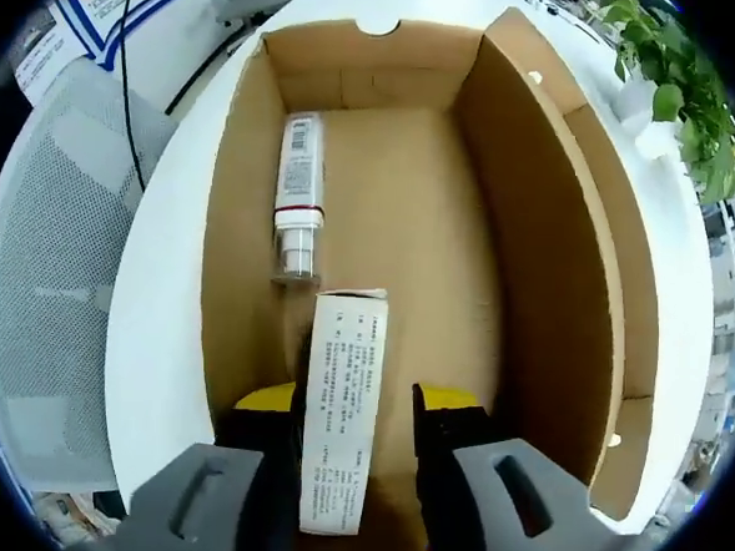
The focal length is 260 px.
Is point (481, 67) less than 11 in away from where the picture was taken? yes
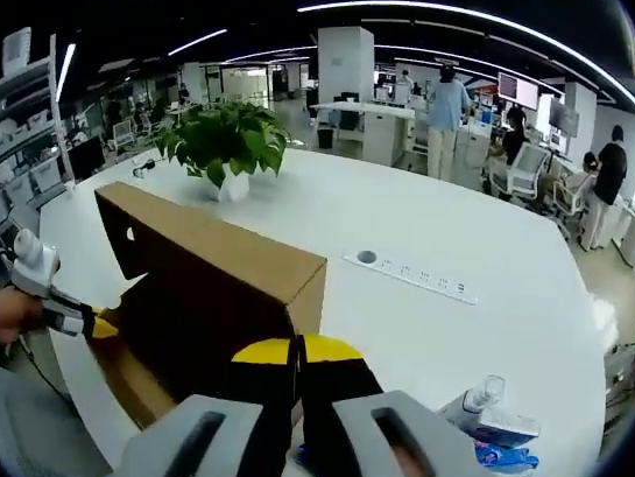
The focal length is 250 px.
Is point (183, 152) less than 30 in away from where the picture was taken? yes
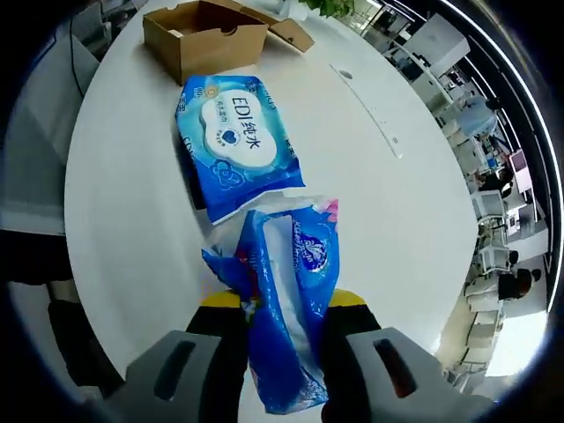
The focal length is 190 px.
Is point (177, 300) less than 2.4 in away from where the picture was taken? no
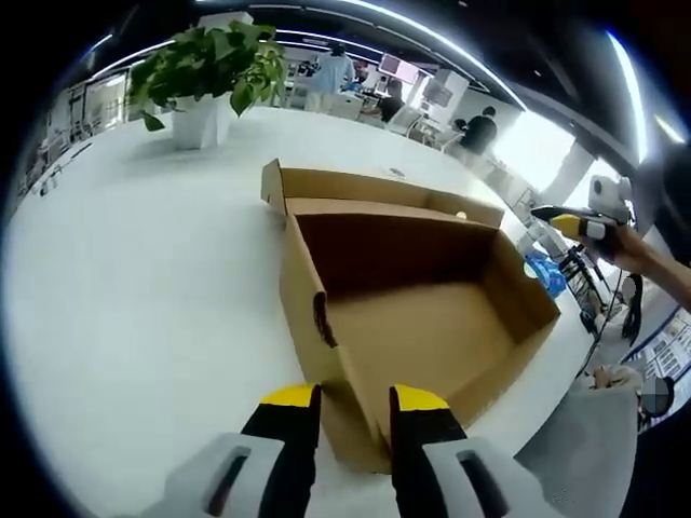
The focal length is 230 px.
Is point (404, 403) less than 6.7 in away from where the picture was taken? yes
